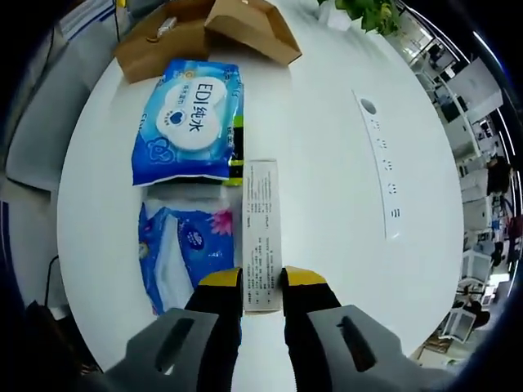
Tell me the distance from the camera to the slim white carton located at (261, 233). In centimetres, please. Answer in a sentence.
Answer: Judging by eye, the slim white carton located at (261, 233) is 11.8 cm from the camera.
For a 6.5 cm opening, is the slim white carton located at (261, 233) narrow enough?
Answer: Yes
